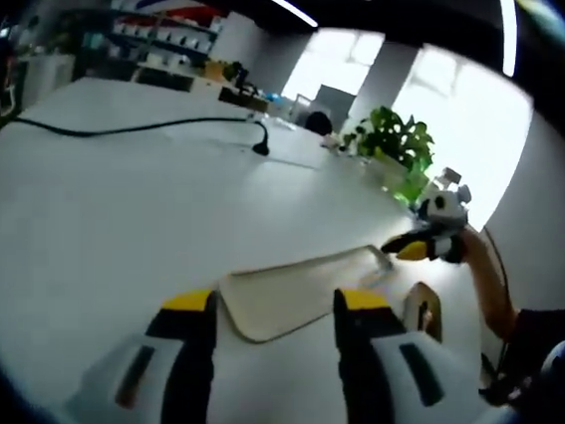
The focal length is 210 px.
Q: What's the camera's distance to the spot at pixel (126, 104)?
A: About 12.8 in.
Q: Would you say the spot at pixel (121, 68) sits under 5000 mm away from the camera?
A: Yes.
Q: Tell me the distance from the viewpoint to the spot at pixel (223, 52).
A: About 135.7 in.
